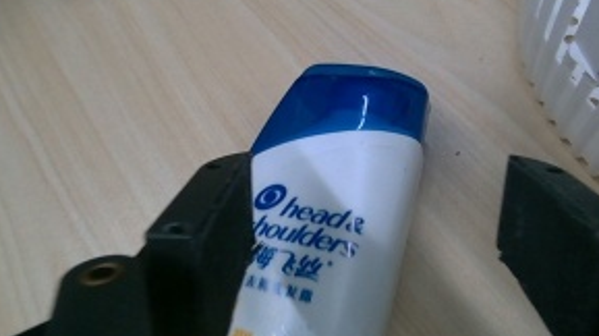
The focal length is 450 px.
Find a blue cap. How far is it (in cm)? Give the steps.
Location: (345, 96)
Endpoints: (273, 109), (428, 98)
Apparent size = √((428 - 273)² + (109 - 98)²) = 155 px
Real size ≈ 5.0 cm
Distance = focal length × real size / apparent size = 450 × 5.0 / 155 = 14.5 cm
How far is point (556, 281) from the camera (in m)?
0.077
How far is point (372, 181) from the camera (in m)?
0.123
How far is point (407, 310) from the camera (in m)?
0.140
